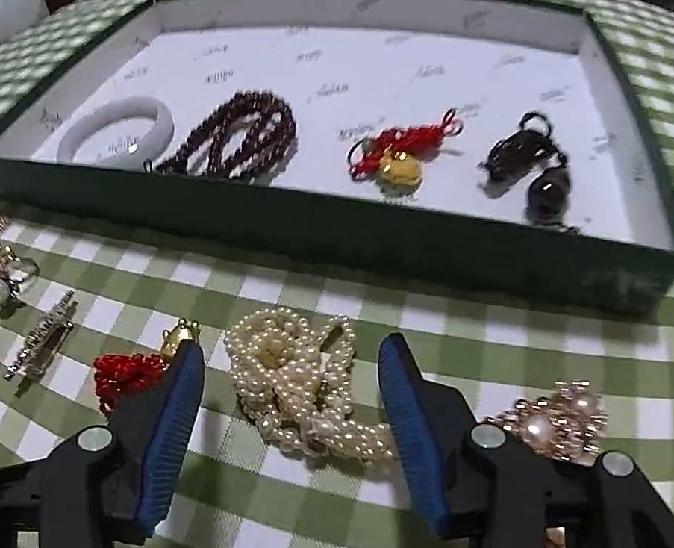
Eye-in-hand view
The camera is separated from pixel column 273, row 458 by 125 millimetres.
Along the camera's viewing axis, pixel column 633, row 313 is 142 millimetres out.
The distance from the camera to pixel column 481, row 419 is 127 millimetres.
